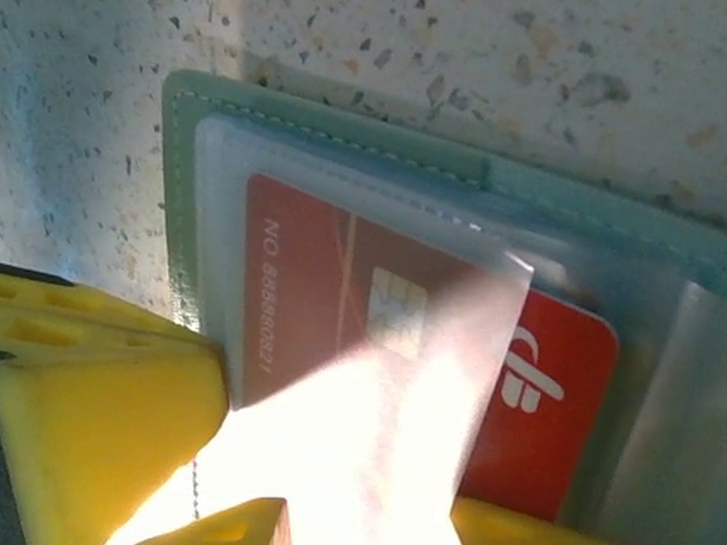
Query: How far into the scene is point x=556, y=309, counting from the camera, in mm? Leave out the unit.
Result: 70
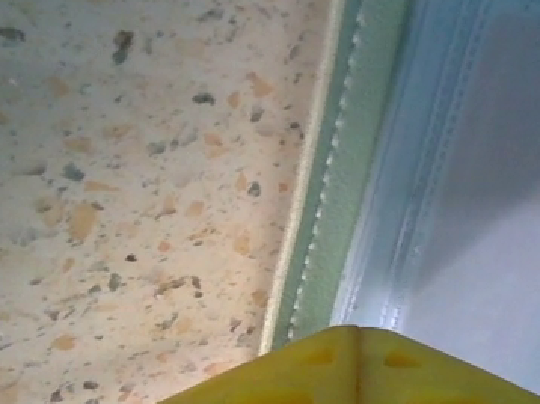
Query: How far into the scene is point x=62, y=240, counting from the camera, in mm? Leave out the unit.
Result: 84
